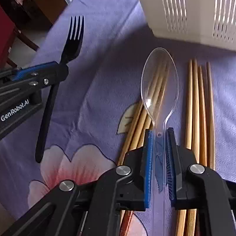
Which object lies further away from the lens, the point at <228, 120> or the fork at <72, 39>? the fork at <72, 39>
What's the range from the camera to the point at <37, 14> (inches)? about 71.9in
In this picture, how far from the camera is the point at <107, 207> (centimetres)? about 6.1cm
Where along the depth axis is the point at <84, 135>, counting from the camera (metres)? about 0.219m
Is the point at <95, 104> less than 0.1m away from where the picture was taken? no
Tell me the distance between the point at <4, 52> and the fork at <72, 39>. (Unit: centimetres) about 122.2cm
